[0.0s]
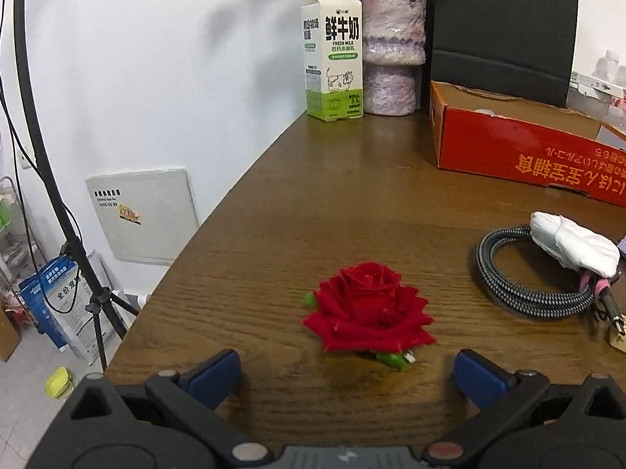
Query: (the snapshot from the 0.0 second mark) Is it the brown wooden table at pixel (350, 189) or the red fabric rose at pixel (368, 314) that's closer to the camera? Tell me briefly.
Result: The red fabric rose is the nearer one.
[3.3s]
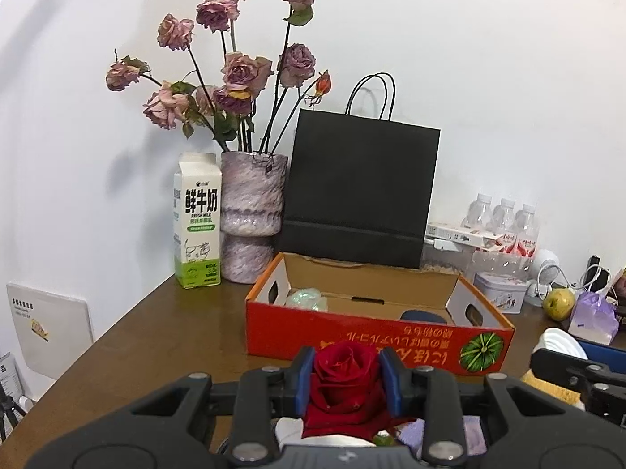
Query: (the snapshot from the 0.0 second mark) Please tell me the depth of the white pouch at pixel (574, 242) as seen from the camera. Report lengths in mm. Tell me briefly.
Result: Estimated at 179 mm.
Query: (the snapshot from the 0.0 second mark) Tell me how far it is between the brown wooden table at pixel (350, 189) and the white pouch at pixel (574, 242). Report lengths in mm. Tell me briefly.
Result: I get 201 mm.
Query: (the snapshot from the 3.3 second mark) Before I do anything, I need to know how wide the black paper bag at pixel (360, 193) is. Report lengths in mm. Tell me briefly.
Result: Around 258 mm, I'd say.
